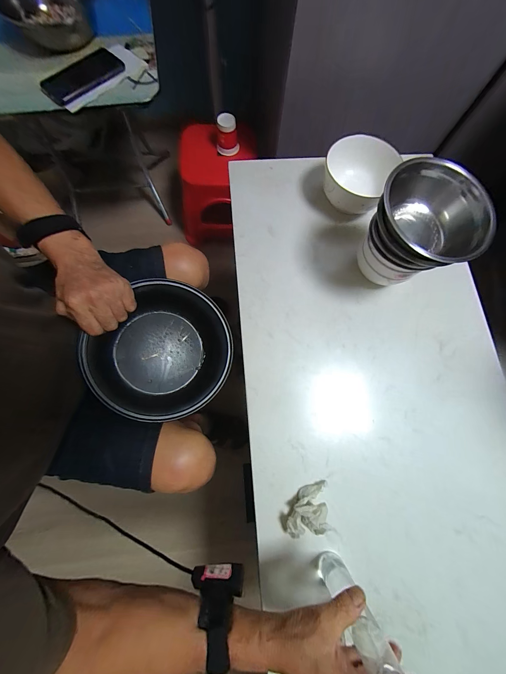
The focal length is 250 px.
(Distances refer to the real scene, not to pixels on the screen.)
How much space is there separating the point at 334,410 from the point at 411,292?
0.289m

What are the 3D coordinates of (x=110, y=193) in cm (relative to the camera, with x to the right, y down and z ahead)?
(-55.1, -55.4, 95.9)

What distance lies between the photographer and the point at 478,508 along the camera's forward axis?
0.412 m

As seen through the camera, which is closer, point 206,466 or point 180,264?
point 206,466

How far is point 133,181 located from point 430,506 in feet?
4.161

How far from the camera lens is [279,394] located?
0.453 m

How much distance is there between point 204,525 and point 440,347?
822 millimetres

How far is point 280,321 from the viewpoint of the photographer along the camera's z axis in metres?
0.477

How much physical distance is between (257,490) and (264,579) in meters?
0.129

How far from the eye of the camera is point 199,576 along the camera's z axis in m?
0.346

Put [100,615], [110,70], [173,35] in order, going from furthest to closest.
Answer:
1. [173,35]
2. [110,70]
3. [100,615]

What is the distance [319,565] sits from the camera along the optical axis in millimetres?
396

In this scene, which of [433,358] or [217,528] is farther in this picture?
[217,528]

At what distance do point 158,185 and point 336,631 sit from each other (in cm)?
125.3

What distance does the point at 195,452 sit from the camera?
407 millimetres

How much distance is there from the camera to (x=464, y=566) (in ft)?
1.285

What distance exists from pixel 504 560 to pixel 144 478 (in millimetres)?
578

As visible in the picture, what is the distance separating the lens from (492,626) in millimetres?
377

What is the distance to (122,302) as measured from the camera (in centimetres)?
33.6

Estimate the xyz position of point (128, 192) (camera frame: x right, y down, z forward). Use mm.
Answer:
(-485, -563, 968)

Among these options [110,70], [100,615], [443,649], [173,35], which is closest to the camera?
[100,615]

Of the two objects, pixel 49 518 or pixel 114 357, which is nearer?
pixel 114 357

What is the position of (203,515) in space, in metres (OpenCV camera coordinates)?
(-0.160, 0.576, 0.803)
